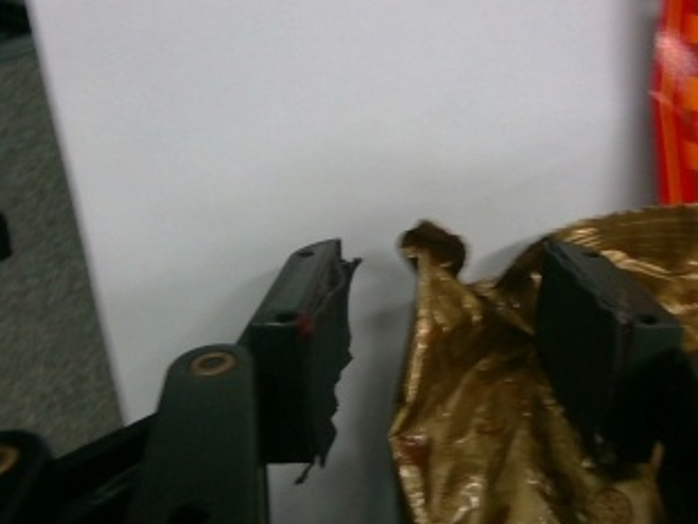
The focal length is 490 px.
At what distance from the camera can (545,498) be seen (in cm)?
7.4

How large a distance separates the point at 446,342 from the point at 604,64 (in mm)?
101

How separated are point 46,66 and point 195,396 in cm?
13.4

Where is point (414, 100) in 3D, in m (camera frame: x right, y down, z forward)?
(0.018, -0.044, 0.133)

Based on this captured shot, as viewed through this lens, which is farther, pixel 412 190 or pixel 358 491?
pixel 412 190

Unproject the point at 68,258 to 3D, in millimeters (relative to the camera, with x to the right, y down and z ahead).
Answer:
(-451, -5, 841)

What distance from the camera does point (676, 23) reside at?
12.1 cm

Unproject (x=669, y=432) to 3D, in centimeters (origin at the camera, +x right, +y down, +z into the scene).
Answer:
(4.5, 2.4, 6.3)

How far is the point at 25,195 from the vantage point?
2.945 ft

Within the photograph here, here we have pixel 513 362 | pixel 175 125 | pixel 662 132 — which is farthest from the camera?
pixel 175 125

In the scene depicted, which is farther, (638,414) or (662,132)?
(662,132)

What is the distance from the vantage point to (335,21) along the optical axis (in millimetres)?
148

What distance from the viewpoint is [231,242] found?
0.398 ft

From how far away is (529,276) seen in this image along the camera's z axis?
9.2cm

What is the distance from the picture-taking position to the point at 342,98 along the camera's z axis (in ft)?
0.446

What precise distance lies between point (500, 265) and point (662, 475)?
5.6 centimetres

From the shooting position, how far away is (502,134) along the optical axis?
0.126m

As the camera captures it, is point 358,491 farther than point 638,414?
Yes

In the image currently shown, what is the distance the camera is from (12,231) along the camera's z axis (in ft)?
2.863

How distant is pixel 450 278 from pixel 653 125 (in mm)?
72

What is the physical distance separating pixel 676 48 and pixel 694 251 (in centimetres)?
6.7

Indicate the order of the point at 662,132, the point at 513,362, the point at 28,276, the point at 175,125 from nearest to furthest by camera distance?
the point at 513,362
the point at 662,132
the point at 175,125
the point at 28,276

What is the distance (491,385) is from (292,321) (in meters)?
0.038
